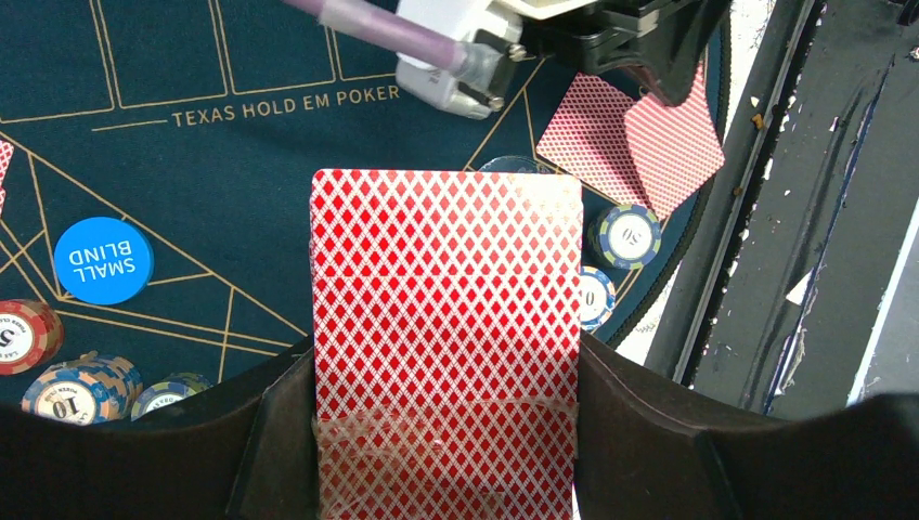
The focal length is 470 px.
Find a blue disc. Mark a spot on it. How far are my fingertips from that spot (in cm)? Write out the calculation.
Where the fingertips would meet: at (454, 323), depth: about 14.9 cm
Blue disc: at (103, 251), depth: about 26.1 cm
Ahead = object depth - fingertip depth = 26.1 - 14.9 = 11.2 cm
Right of the fingertips: about -20.1 cm
Down from the fingertips: about -2.6 cm
Total distance = sqrt(ahead^2 + right^2 + down^2) = sqrt(11.2^2 + (-20.1)^2 + (-2.6)^2) = 23.2 cm
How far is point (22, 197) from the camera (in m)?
0.260
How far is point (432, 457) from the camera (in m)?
0.107
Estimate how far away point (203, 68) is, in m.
0.269
